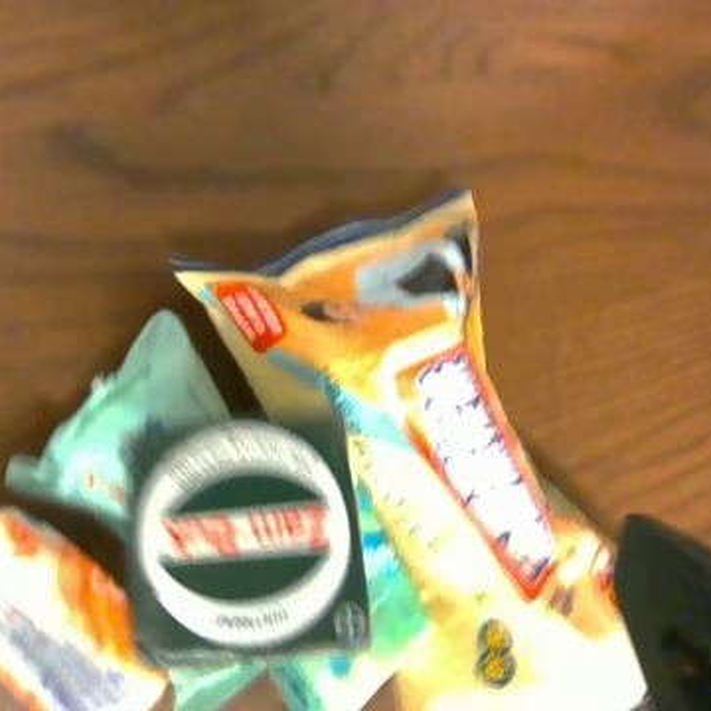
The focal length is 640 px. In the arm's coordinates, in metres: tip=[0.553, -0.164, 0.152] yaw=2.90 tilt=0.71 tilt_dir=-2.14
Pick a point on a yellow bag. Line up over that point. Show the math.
Yellow bag: at (346, 322)
Where the gripper would land: (193, 551)
Error right in the picture ≈ 0.051 m
Error up in the picture ≈ 0.072 m
Picture right, in the arm's axes = (cos(yaw), sin(yaw)) = (cos(2.90), sin(2.90)) = (-0.971, 0.239)
Picture up, in the arm's axes = (-sin(yaw), cos(yaw)) = (-0.239, -0.971)
Move = error right · picture right + error up · picture up = 0.051 · (-0.971, 0.239) + 0.072 · (-0.239, -0.971) = (-0.067, -0.058) m
New position = tip + move = (0.553, -0.164) + (-0.067, -0.058) = (0.486, -0.222) m
Length of the move = √((-0.067)² + (-0.058)²) = 0.089 m
Lined up to begin with (within 0.02 m)? 0.089 ≥ 0.02, so no
